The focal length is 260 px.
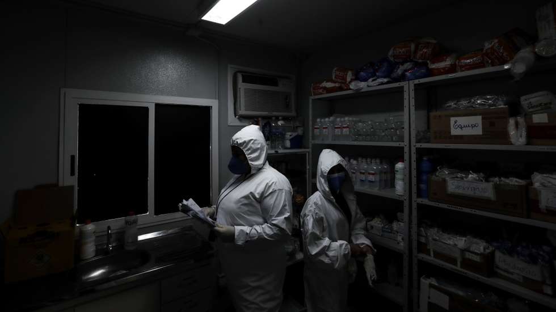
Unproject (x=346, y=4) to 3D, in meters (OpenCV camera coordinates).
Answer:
(0.50, -1.11, 1.90)

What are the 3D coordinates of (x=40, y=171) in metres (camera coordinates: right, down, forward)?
(-1.60, 0.10, 1.76)

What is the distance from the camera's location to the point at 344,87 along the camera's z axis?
234 cm

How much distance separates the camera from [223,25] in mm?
2254

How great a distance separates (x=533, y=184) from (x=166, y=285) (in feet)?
7.26

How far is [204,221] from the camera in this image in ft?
5.14

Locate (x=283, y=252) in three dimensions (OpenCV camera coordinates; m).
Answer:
(0.04, 0.67, 1.82)

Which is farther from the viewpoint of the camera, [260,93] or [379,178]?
[260,93]

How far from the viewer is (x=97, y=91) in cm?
191

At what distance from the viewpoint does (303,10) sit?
6.53 ft

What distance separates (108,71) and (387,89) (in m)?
2.14

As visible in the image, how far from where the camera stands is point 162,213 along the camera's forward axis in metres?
2.24

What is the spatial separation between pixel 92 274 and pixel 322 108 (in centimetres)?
236

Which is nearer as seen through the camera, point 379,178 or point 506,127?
point 506,127

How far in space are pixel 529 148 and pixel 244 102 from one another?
2084 mm

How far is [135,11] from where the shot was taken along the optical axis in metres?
1.97

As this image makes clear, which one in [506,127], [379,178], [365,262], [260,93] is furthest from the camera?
[260,93]

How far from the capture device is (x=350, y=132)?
233 cm

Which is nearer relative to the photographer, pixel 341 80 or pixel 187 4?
pixel 187 4

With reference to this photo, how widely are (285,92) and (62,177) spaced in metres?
2.09

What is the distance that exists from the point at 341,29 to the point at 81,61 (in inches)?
82.5

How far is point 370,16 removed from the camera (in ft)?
6.90

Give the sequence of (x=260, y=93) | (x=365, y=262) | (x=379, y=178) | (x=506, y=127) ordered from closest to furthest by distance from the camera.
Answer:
(x=506, y=127)
(x=365, y=262)
(x=379, y=178)
(x=260, y=93)
